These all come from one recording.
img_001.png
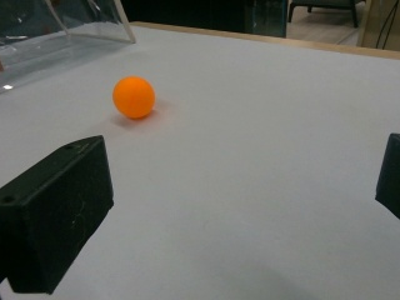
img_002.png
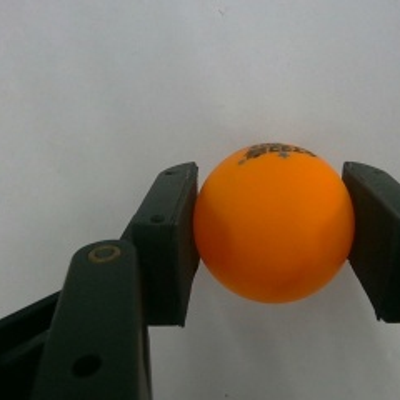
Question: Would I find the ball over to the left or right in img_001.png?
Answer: left

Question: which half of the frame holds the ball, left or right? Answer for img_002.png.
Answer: right

